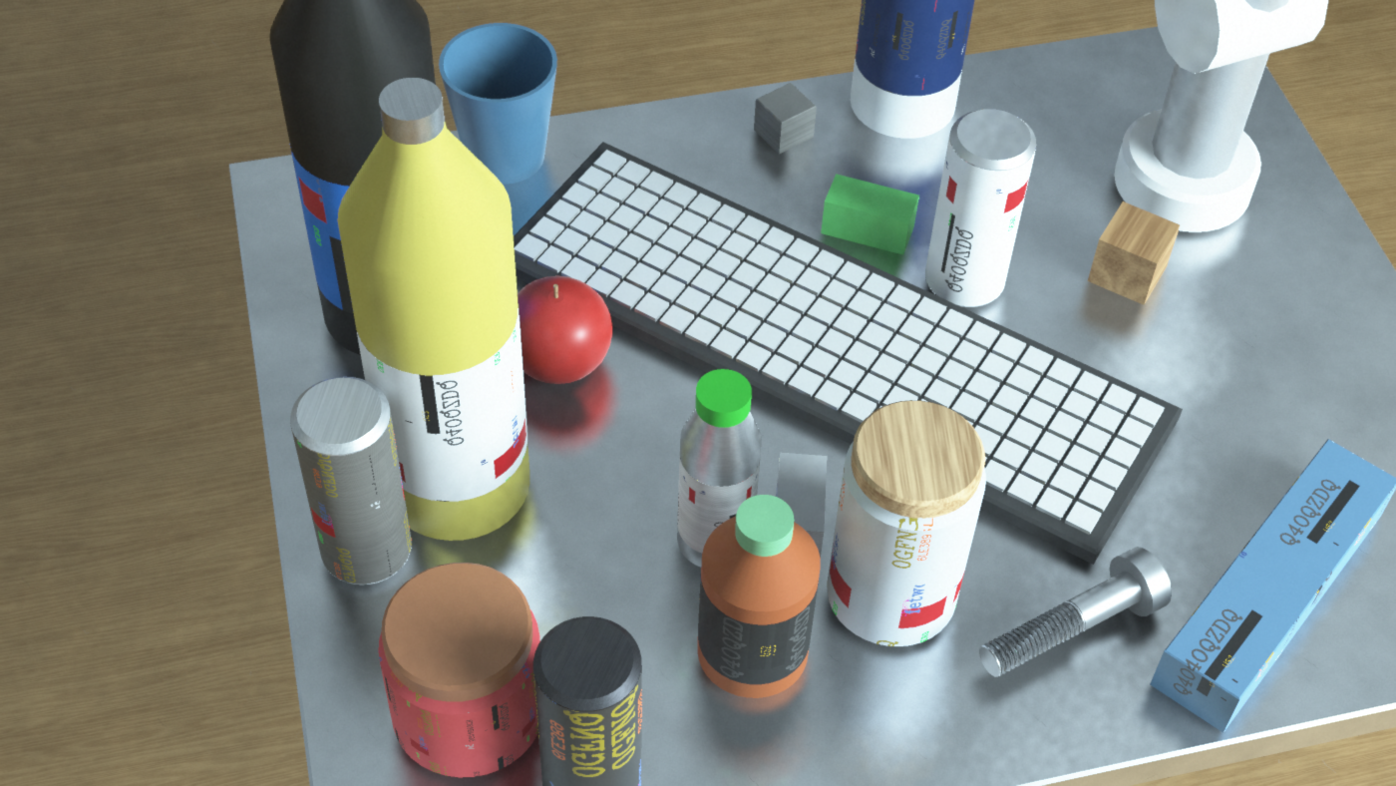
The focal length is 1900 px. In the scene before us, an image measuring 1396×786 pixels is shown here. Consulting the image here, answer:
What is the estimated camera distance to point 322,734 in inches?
41.08

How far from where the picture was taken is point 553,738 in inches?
37.17

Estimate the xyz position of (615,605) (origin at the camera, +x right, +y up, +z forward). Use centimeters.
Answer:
(-4.8, -12.3, 110.0)

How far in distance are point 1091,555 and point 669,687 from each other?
26.3cm

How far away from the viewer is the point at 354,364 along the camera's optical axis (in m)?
1.21

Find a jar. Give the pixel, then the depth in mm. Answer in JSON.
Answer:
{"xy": [461, 669], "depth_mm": 963}

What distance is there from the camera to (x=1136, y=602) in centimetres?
109.1

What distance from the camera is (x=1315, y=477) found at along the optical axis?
112.4 cm

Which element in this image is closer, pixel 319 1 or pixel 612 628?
pixel 612 628

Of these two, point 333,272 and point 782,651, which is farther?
point 333,272

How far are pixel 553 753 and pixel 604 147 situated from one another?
502 mm

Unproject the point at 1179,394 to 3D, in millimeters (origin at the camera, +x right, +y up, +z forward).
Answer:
(306, -1, 1210)

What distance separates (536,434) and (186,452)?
85.9cm

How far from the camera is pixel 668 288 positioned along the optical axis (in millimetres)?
1231

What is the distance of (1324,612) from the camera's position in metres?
1.11

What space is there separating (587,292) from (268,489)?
0.83 m

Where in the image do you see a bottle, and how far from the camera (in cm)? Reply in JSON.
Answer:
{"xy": [757, 599], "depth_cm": 99.2}

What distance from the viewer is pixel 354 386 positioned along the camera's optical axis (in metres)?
1.02

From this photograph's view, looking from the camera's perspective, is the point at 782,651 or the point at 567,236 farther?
the point at 567,236
